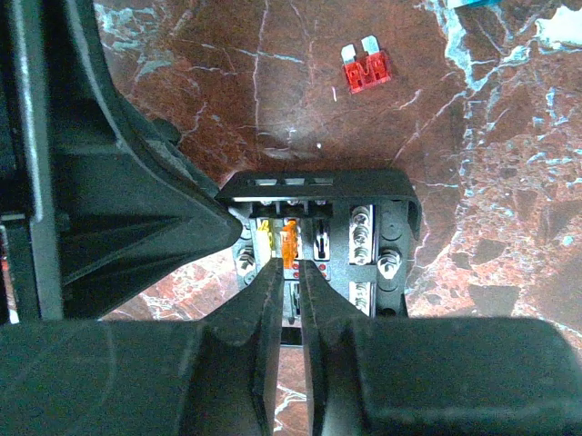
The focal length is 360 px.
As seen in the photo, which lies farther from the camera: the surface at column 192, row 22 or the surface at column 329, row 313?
surface at column 192, row 22

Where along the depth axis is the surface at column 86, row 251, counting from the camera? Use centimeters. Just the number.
10.6

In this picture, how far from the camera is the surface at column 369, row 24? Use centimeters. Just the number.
13.9

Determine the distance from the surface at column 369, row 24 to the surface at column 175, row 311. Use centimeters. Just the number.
19.4

